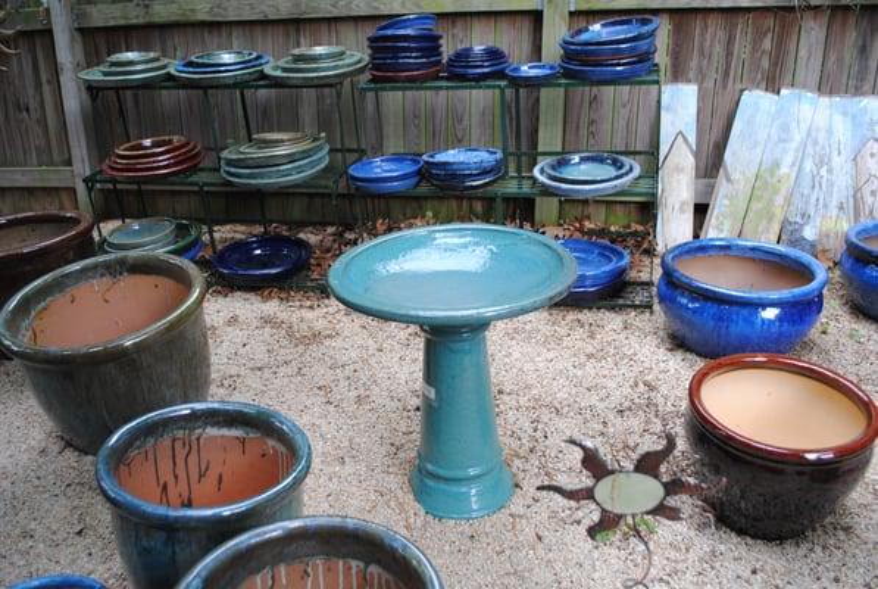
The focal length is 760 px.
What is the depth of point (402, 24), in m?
4.039
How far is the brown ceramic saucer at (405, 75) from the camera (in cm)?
400.0
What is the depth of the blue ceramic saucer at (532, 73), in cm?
394.5
